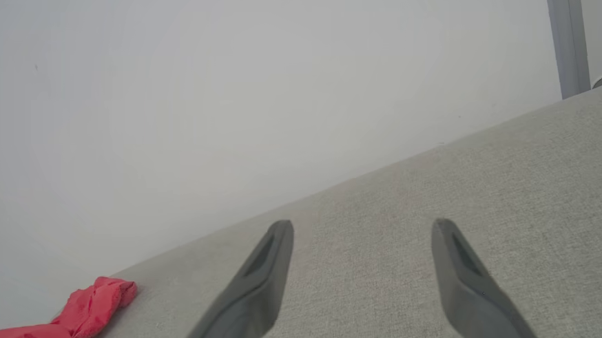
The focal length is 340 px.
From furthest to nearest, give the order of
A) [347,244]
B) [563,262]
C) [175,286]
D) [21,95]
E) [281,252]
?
1. [21,95]
2. [175,286]
3. [347,244]
4. [563,262]
5. [281,252]

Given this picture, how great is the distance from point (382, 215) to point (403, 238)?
0.156 ft

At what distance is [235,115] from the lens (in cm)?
63.7

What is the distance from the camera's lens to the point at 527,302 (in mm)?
194

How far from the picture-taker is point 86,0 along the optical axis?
0.58 meters

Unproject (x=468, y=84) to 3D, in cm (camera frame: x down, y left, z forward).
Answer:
(-14.6, -28.5, 54.5)

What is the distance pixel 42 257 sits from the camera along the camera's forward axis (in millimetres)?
887

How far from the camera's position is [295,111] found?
0.62m

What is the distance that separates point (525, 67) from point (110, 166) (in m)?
0.79

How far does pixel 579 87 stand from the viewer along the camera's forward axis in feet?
1.69

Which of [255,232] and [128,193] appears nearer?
[255,232]

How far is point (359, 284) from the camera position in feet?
0.93

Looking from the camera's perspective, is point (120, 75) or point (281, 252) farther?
point (120, 75)

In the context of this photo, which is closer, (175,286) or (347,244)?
(347,244)

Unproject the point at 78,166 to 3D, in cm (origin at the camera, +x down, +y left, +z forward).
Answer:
(-0.4, 43.9, 74.0)

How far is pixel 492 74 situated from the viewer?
0.53 metres

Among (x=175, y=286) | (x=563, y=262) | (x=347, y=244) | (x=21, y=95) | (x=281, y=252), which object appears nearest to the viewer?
(x=281, y=252)

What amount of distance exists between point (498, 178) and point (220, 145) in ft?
1.66

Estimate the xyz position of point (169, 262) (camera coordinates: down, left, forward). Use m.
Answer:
(0.142, 0.196, 0.548)

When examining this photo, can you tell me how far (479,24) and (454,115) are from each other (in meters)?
0.15

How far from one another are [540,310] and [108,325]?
0.51 metres

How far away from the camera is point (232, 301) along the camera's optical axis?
0.263 ft
